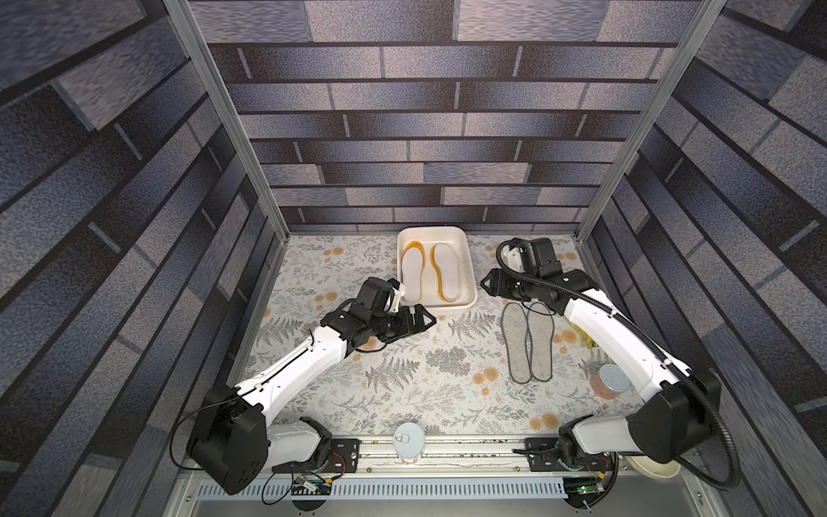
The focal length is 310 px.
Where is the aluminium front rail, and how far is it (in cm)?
(474, 453), 77.3 cm
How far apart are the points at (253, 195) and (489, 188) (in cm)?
82.9
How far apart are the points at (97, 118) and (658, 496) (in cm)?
134.0
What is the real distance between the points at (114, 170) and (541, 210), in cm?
120.7
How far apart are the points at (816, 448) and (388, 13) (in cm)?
119.6
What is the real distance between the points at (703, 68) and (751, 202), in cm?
36.0
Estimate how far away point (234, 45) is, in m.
0.775
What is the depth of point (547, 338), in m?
0.950
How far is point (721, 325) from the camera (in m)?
0.694
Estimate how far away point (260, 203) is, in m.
1.115
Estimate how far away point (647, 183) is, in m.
0.919
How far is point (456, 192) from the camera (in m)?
1.139
